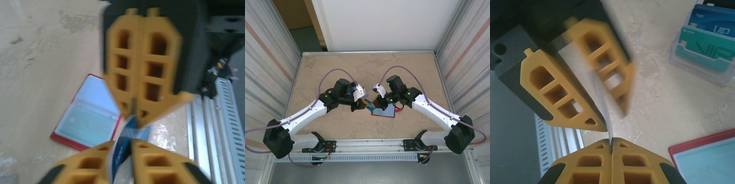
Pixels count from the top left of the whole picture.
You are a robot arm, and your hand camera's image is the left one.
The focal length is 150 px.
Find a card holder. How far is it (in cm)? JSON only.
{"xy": [93, 90], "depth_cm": 31.8}
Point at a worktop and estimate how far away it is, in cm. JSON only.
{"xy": [38, 69], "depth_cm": 33.4}
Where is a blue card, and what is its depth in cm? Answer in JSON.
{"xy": [119, 153], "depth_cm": 7.6}
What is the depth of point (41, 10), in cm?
44.6
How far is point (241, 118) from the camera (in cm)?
34.5
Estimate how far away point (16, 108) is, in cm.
27.9
